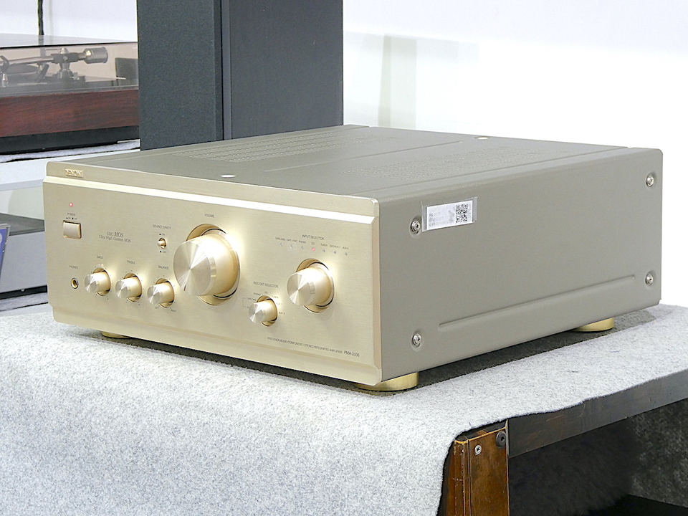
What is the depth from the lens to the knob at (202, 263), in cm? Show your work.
Edges: (211, 230), (210, 295)
Real size across the line of sight ≈ 5.7 cm
Apparent size = √((211 - 210)² + (295 - 230)²) = 65 px
Focal length ≈ 1790 px
Distance = focal length · real size / apparent size = 1790 · 5.7 / 65 = 157.0 cm
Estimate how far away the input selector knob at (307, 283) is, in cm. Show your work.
Edges: (315, 262), (315, 311)
Real size across the line of sight ≈ 4.1 cm
Apparent size = 311 - 262 = 49 px
Distance = focal length · real size / apparent size = 1790 · 4.1 / 49 = 149.8 cm
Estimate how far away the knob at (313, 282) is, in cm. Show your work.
Edges: (287, 285), (333, 285)
Real size across the line of sight ≈ 3.8 cm
Apparent size = 333 - 287 = 46 px
Distance = focal length · real size / apparent size = 1790 · 3.8 / 46 = 147.9 cm
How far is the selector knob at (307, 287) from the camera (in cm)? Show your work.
Edges: (287, 285), (333, 285)
Real size across the line of sight ≈ 3.9 cm
Apparent size = 333 - 287 = 46 px
Distance = focal length · real size / apparent size = 1790 · 3.9 / 46 = 151.8 cm
